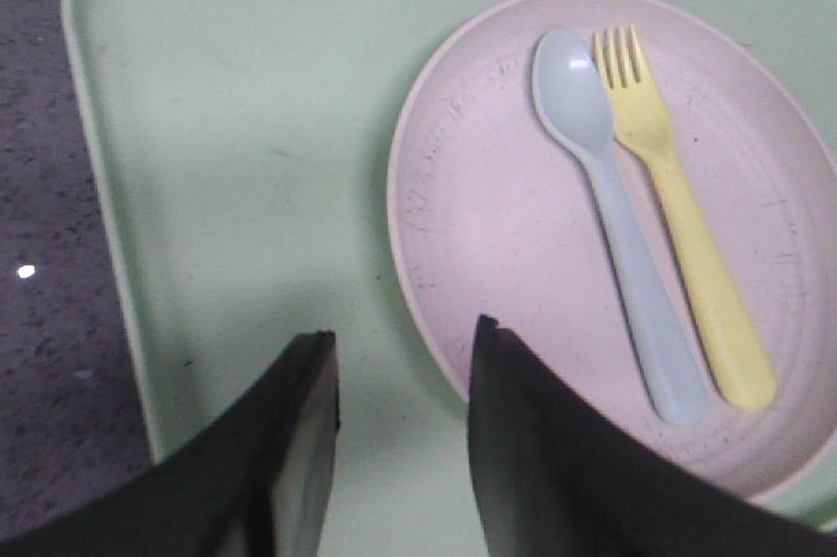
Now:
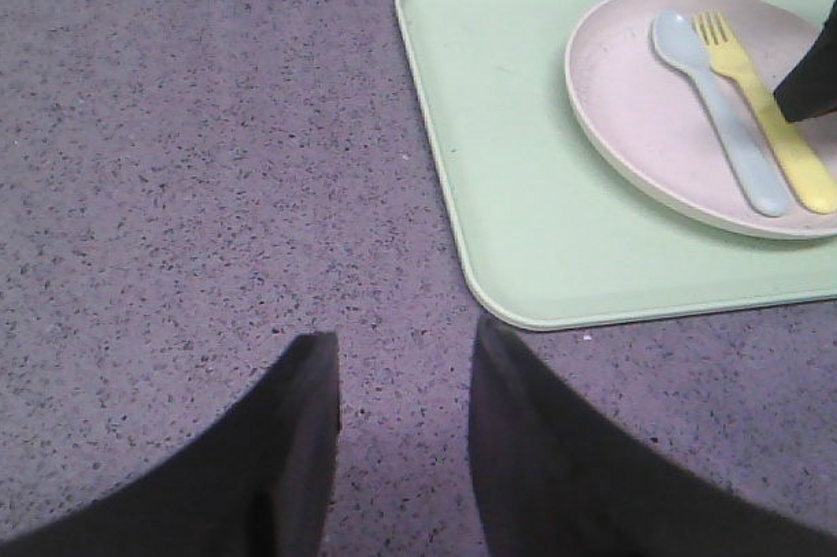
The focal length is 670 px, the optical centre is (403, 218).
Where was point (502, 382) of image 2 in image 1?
on the gripper
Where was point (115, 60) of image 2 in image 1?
out of view
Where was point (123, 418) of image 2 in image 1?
out of view
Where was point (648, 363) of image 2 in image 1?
out of view
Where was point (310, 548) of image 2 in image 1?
on the gripper
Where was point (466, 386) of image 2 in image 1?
out of view
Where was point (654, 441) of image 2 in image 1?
out of view
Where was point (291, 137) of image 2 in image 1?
out of view
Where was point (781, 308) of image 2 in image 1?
out of view
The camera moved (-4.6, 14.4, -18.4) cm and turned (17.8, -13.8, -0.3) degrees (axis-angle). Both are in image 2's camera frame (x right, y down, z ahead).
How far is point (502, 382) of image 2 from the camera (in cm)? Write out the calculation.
Match in image 1: it moves with the camera, so can't triangulate
Estimated depth ≈ 9.9 cm
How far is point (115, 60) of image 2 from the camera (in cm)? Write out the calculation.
Match in image 1: out of view, so can't triangulate
Estimated depth ≈ 38.9 cm
